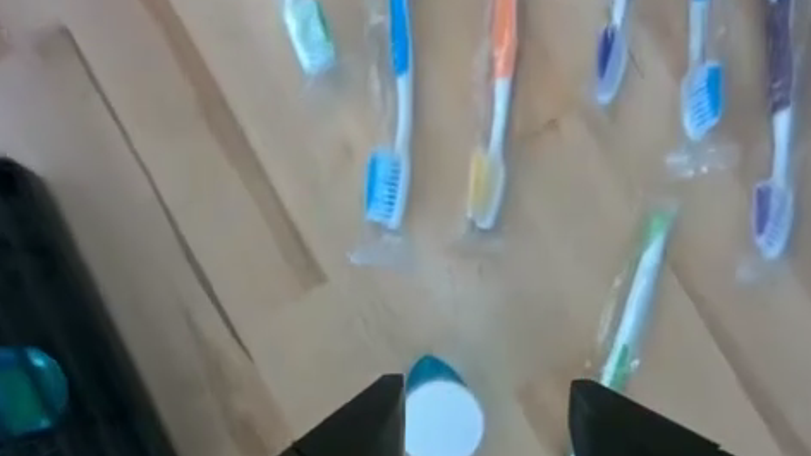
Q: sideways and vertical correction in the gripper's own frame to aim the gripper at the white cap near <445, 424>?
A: left by 0.3 in / down by 1.5 in
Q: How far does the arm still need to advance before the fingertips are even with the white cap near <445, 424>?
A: roughly 2.1 in
